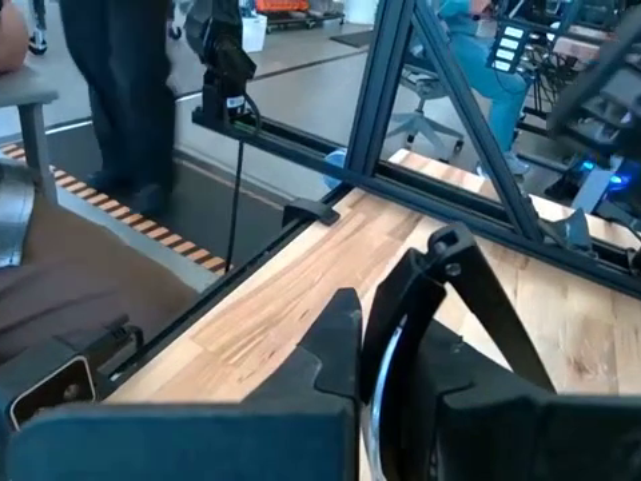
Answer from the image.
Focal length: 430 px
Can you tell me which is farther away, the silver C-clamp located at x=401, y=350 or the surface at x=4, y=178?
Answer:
the surface at x=4, y=178
